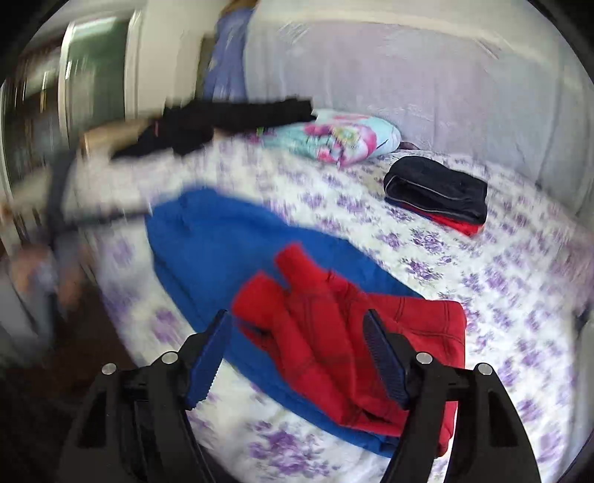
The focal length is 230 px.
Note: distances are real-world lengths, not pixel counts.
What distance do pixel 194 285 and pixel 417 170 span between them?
1.642ft

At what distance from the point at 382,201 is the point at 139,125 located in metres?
1.18

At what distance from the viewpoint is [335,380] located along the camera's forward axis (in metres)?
0.14

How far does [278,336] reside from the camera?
0.17 metres

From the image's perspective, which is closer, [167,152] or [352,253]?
[352,253]

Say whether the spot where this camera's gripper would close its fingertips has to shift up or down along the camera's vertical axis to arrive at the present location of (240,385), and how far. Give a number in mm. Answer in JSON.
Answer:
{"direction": "down", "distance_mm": 73}

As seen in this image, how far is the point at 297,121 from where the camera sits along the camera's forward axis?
64.7 cm

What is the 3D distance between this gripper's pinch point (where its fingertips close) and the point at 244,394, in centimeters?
9.3

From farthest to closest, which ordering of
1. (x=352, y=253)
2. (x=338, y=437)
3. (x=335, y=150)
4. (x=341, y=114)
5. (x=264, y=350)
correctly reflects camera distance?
(x=341, y=114)
(x=335, y=150)
(x=352, y=253)
(x=264, y=350)
(x=338, y=437)

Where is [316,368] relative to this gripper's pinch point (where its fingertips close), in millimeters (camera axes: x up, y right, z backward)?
(-47, 12, -20)

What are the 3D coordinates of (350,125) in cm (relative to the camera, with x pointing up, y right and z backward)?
(40.9, 16.9, -63.6)

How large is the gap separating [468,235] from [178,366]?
543 millimetres

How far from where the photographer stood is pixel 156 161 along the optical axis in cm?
56.6

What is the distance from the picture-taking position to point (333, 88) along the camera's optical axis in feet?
2.70

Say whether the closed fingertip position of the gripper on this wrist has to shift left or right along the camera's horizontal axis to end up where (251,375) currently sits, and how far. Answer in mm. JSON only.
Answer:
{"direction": "left", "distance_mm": 39}

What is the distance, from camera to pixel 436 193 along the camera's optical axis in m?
0.40

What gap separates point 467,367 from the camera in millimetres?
173

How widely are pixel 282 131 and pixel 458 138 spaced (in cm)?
64.9

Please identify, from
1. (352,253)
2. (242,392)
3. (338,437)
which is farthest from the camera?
(352,253)

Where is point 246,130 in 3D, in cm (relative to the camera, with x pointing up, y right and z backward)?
(44.0, -18.6, -72.4)

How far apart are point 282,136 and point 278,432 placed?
0.74 metres

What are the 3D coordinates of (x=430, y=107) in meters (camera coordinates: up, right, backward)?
(0.553, 0.504, -0.629)

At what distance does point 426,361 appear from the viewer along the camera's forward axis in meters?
0.07

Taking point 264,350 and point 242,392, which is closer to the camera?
point 242,392

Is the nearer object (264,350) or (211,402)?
(211,402)

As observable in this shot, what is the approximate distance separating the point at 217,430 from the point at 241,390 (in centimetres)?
4.2

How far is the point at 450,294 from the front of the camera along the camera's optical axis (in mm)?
263
